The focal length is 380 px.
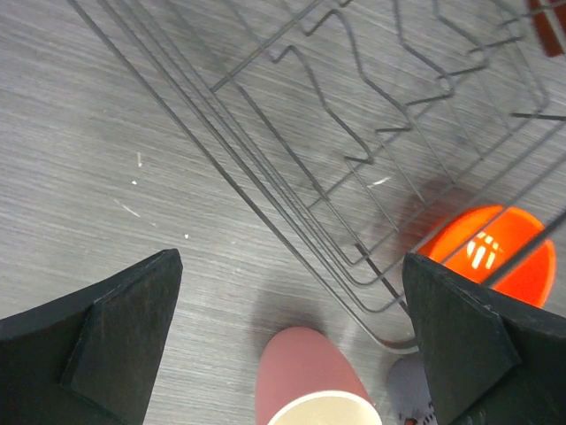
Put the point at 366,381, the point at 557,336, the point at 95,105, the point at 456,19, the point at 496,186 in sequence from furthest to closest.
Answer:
the point at 366,381
the point at 496,186
the point at 456,19
the point at 95,105
the point at 557,336

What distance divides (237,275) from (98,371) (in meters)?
0.227

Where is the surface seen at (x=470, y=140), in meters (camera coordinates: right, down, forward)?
(0.161, -0.062, 0.321)

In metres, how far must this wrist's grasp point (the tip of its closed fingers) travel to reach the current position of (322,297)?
0.193

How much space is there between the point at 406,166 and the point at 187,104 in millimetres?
181

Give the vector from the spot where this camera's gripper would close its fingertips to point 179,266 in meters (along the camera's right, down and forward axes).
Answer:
(-0.044, 0.003, 0.005)

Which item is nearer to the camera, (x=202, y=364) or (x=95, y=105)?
(x=95, y=105)

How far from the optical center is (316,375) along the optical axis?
10.01 inches

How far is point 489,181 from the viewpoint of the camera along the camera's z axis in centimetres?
33.1

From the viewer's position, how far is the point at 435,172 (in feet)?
1.057

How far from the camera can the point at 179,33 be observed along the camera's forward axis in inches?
10.72

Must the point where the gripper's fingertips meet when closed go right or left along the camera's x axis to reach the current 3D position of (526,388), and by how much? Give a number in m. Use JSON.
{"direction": "right", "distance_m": 0.042}

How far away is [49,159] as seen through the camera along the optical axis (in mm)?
278

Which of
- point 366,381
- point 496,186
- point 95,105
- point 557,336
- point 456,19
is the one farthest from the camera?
point 366,381

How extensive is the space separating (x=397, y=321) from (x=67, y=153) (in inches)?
11.99

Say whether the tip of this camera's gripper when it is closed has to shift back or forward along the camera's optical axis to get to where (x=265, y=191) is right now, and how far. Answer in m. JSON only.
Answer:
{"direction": "forward", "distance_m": 0.083}

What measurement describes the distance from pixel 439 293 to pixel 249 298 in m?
0.230

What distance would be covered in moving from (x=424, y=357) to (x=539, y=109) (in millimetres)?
302

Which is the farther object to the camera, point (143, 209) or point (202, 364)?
point (202, 364)

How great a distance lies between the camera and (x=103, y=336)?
0.304ft

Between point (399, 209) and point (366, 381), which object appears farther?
point (366, 381)

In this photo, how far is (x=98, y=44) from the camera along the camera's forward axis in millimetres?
267

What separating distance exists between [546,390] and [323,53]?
0.273 m

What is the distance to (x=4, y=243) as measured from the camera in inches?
11.26

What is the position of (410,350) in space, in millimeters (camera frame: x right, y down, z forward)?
(121, 130, 356)

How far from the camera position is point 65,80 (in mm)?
269

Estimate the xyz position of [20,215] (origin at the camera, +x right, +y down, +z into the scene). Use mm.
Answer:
(-191, 2, 283)
